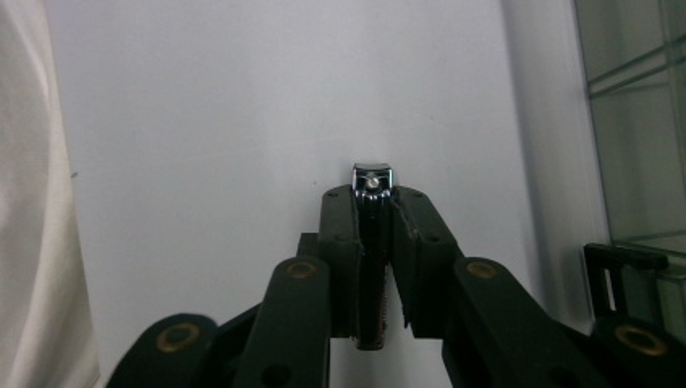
Prompt: What depth does the camera see the spot at (25, 367) at, in millimeters? Answer in JSON.
Response: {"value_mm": 154}

Prompt: Determine whether the small chrome nail clipper near (372, 178) is positioned at a distance of less than 60 millimeters from the camera. Answer in JSON.
Response: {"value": false}

Prompt: Say whether the spot at (473, 243) is located less than 300 millimeters from the camera that shot this. Answer in JSON.
Response: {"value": true}

Prompt: Which of the spot at (183, 296) or the spot at (18, 68) is the shorter distance from the camera? Answer in JSON.
Response: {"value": "spot at (183, 296)"}

Prompt: The spot at (169, 265) — depth, in millimeters? Answer in JSON.
Response: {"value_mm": 114}

Prompt: What's the depth of the spot at (94, 254) in this frame, in millimeters? Answer in JSON.
Response: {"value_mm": 115}

Prompt: How far does the camera sit from the spot at (165, 309), in millimeters? Answer in JSON.
Response: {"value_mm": 114}

